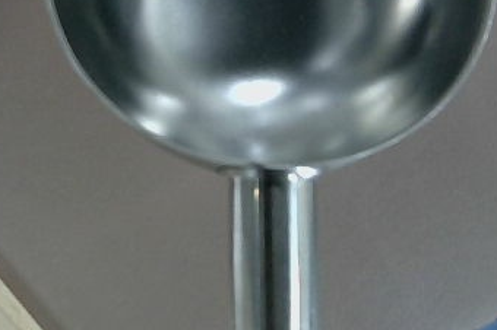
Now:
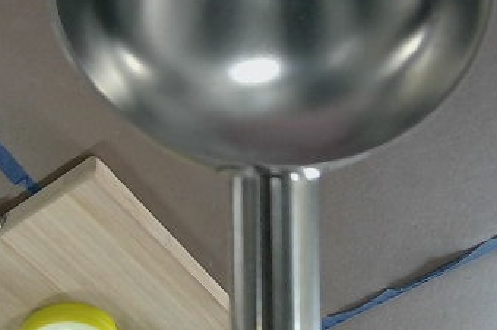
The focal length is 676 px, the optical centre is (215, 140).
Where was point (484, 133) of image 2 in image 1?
[370, 254]
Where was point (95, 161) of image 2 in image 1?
out of view
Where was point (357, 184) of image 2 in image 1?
hidden
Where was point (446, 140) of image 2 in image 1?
[333, 260]
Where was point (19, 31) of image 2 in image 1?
out of view
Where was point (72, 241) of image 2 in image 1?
out of view
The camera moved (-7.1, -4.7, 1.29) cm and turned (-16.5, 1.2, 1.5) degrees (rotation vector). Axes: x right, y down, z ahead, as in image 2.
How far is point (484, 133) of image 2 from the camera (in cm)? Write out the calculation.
Same point in image 1: (370, 254)
Lens distortion: small
With the camera's turn undone = (370, 254) rotated by (16.5, -1.2, -1.5) degrees = (355, 54)
Disparity in x = 355 - 484 = -129 px
Pixels from centre = 355 - 215 = 140 px
Depth = (focal length * move right - pixels from centre * move ahead) / disparity = (676 * (-7.1) - 140 * 1.29) / (-129) = (-4799.6 - 180.6) / (-129) = -4980.2 / (-129) = 38.6 cm
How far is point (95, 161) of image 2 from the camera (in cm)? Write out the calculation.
Same point in image 1: out of view, so can't triangulate
Depth by eye ~ 35.7 cm
